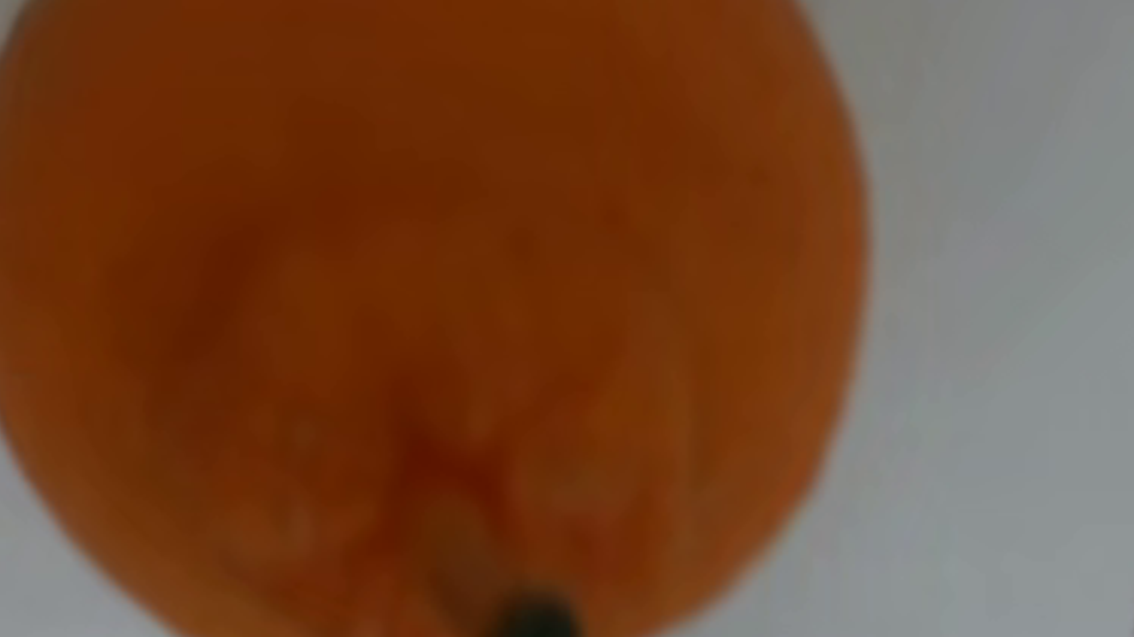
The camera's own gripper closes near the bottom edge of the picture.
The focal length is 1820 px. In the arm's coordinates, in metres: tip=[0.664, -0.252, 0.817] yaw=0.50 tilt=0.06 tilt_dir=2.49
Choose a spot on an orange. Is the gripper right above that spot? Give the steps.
Orange: pixel (404, 229)
Going straight down, the gripper lands at: (438, 537)
Offset right in the picture ≈ -0.003 m
Offset up in the picture ≈ 0.018 m
Picture right, in the arm's axes = (cos(yaw), sin(yaw)) = (cos(0.50), sin(0.50)) = (0.878, 0.479)
Picture up, in the arm's axes = (-sin(yaw), cos(yaw)) = (-0.479, 0.878)
Move = offset right · picture right + offset up · picture up = -0.003 · (0.878, 0.479) + 0.018 · (-0.479, 0.878) = (-0.011, 0.014) m
Target = tip + move = (0.664, -0.252) + (-0.011, 0.014) = (0.653, -0.238) m
Distance to move = √((-0.011)² + 0.014²) = 0.018 m
Lined up (within 0.02 m)? 0.018 < 0.02, so yes
